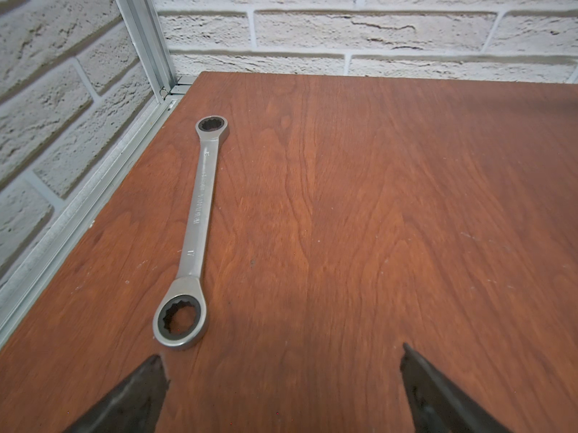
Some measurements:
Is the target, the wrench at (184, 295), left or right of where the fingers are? left
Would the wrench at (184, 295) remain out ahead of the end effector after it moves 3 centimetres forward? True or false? true
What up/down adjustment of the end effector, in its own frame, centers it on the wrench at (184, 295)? 2.4 centimetres down
